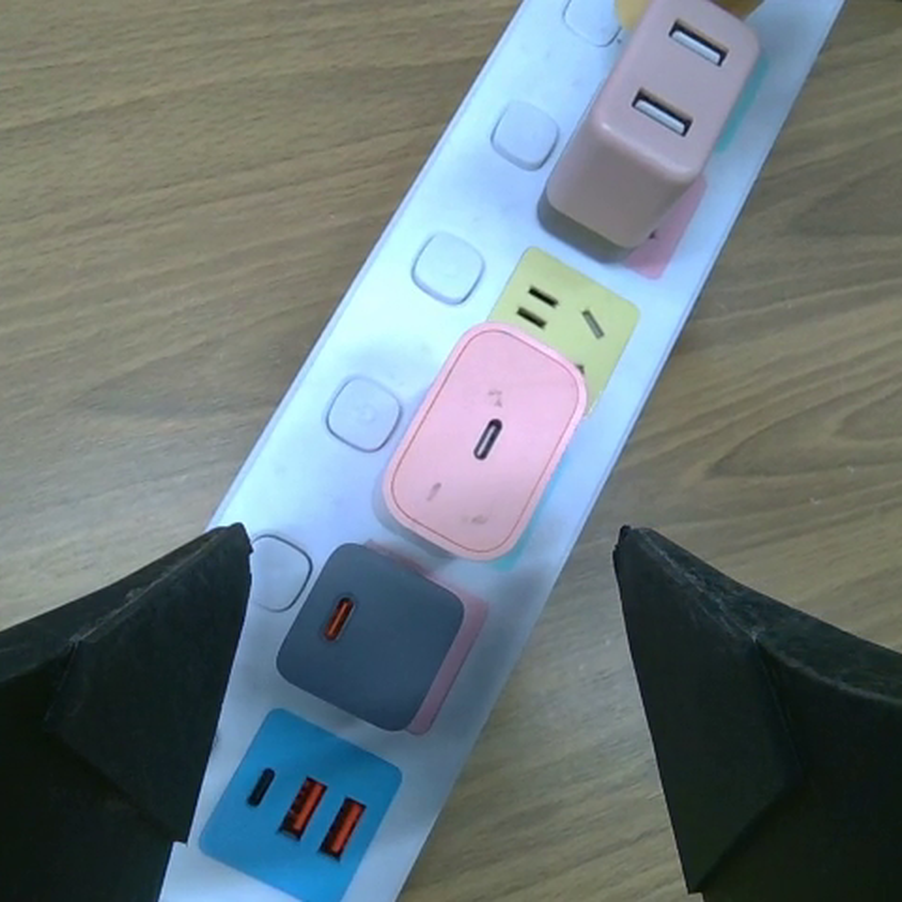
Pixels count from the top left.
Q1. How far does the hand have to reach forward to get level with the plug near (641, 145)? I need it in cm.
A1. 5.6

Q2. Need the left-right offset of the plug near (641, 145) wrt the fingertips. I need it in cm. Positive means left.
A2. -4.1

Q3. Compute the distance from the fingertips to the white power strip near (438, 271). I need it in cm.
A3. 6.9

